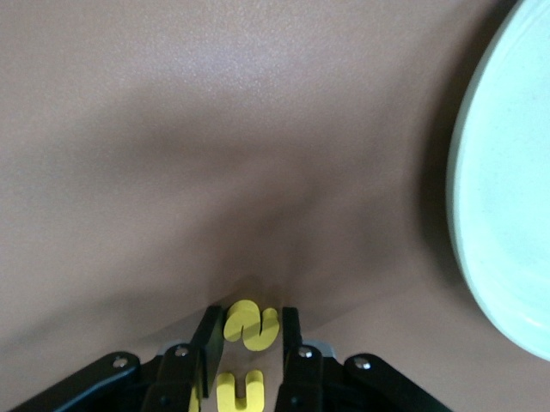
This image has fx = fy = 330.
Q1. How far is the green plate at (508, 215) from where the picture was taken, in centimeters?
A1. 15.2 centimeters

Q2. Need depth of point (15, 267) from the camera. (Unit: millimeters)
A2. 140 millimeters

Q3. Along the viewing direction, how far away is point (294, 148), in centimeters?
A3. 14.0 centimeters

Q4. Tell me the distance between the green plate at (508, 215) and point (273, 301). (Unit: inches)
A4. 4.6 inches

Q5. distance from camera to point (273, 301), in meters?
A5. 0.158 meters

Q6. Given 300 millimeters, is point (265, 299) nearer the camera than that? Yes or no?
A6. yes

